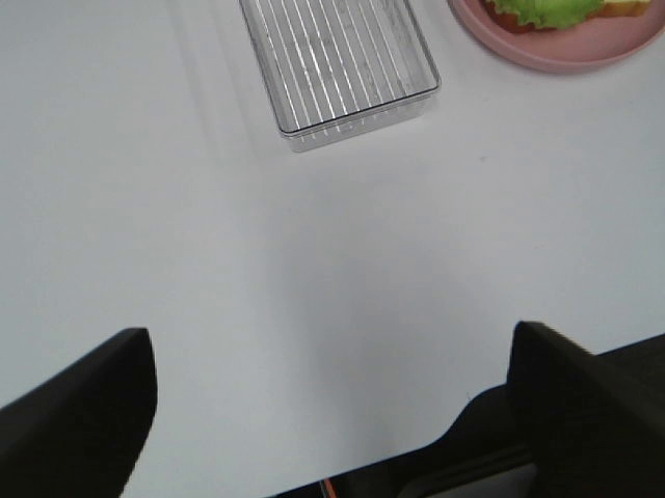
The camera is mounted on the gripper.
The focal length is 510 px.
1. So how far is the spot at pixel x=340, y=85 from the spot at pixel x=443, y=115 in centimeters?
9.4 cm
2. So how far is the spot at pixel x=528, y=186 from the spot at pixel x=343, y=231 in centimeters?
15.8 cm
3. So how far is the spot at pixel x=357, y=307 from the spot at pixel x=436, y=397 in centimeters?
8.9 cm
